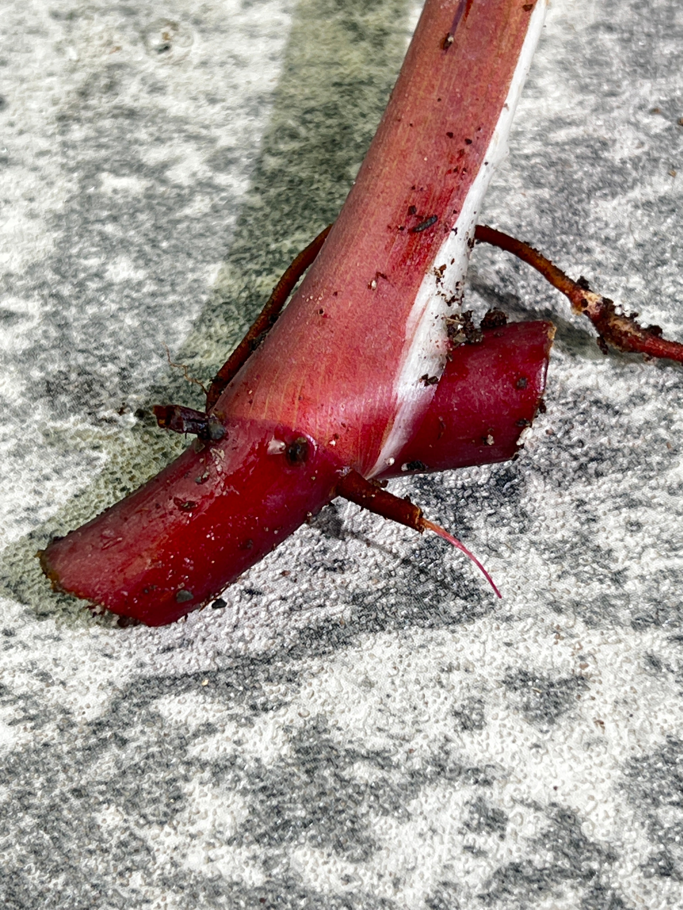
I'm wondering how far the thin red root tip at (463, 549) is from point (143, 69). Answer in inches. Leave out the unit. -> 3.2
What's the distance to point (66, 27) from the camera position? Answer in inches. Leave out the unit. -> 6.9
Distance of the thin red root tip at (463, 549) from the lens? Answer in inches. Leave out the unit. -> 5.3
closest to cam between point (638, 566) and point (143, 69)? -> point (638, 566)
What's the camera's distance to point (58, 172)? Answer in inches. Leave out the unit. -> 6.5
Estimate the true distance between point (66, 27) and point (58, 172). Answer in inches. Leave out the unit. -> 1.0
